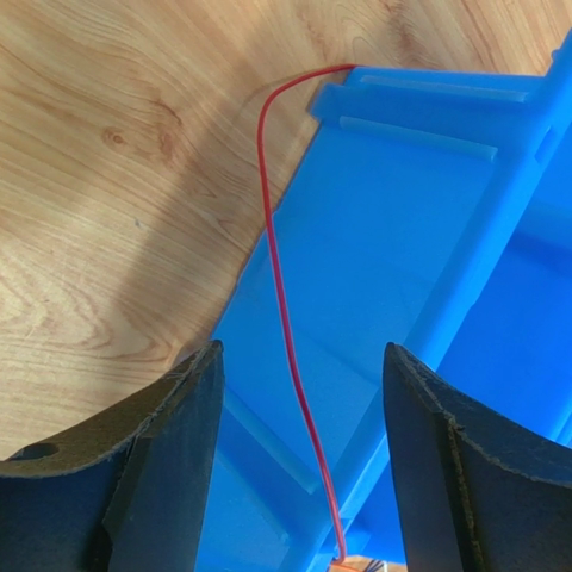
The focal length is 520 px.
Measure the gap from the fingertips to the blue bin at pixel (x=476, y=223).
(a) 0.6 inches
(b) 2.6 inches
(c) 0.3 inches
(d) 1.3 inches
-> (b) 2.6 inches
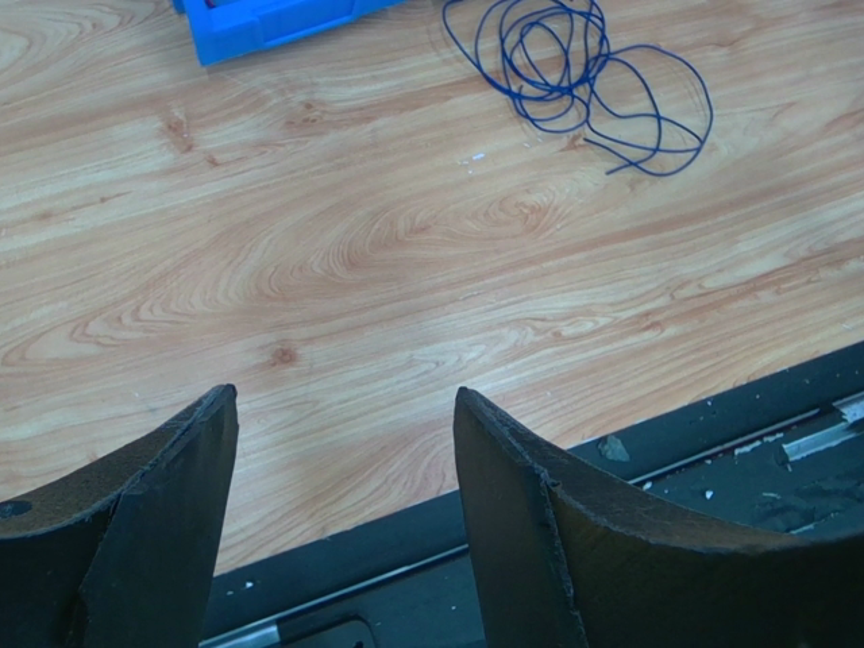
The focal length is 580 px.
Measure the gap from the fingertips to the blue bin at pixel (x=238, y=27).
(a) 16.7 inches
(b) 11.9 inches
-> (b) 11.9 inches
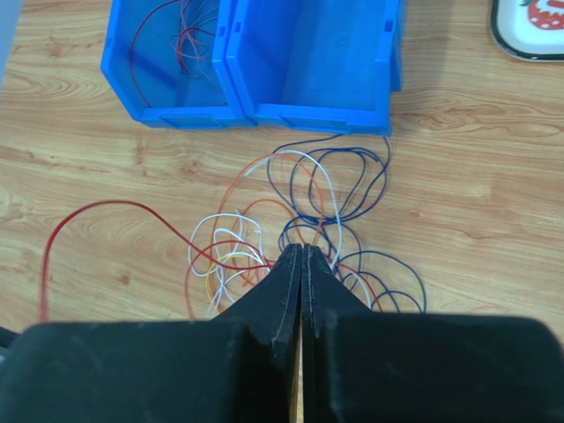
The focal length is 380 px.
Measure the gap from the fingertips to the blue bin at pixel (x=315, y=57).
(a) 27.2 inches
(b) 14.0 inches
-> (b) 14.0 inches
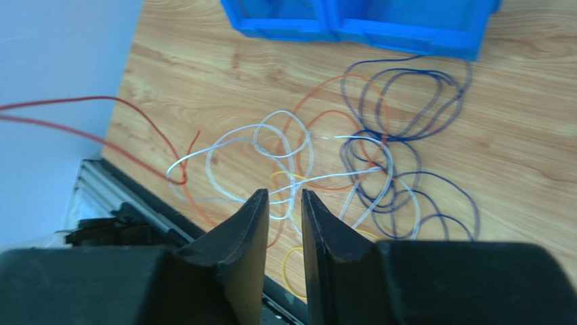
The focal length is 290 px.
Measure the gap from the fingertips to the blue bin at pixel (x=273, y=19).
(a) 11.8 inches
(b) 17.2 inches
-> (a) 11.8 inches
